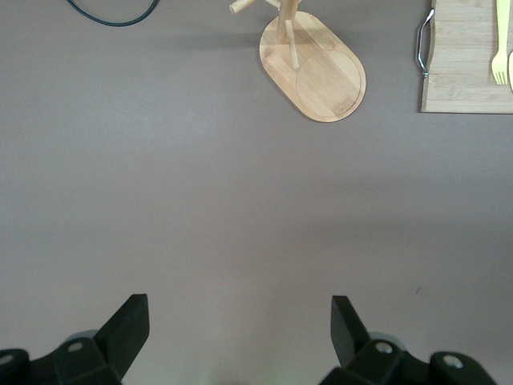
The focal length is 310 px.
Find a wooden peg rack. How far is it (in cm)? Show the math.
Pixel: (313, 64)
Edges: (269, 24), (354, 109)
Size in pixels = √((354 - 269)² + (109 - 24)²) = 120 px
True size ≈ 21.7 cm
Distance = focal length · true size / size in pixels = 310 · 21.7 / 120 = 56.1 cm
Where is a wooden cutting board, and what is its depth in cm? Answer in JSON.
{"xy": [465, 72], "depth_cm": 55.6}
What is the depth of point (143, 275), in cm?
63.7
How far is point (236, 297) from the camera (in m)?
0.643
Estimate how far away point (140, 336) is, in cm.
14.4
